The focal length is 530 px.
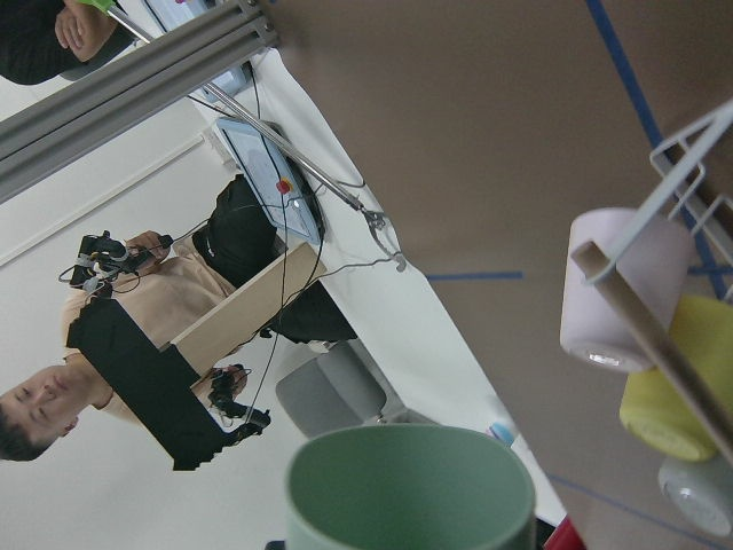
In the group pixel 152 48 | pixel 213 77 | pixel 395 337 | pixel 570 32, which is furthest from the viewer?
pixel 395 337

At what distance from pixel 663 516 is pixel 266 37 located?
2.630 ft

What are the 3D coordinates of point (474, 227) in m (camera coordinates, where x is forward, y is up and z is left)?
(0.618, 0.059, -0.125)

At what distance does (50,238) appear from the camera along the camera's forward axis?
2.34 m

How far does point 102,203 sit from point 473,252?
2.25 meters

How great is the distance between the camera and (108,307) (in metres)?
1.16

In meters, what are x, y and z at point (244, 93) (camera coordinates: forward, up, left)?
(1.070, 0.371, 0.246)

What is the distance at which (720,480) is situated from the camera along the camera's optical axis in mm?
333

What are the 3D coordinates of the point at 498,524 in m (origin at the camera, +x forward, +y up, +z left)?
(0.158, -0.073, -0.039)

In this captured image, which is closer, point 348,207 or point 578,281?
point 578,281

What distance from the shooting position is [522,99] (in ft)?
1.49

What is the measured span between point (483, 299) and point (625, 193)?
0.952ft

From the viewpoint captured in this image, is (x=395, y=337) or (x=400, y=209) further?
(x=395, y=337)

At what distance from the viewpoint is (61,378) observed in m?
1.39

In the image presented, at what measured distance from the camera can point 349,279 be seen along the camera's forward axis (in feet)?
4.26

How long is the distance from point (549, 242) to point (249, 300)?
35.96 inches

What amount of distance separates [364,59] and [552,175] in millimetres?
238

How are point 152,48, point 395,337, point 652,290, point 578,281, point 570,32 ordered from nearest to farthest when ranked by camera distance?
point 652,290
point 578,281
point 570,32
point 152,48
point 395,337

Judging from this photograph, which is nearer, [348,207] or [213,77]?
[213,77]

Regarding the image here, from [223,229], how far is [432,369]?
2.419 ft

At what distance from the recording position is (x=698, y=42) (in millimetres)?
329

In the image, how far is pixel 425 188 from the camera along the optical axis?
0.64 meters

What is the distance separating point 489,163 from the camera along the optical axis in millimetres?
532
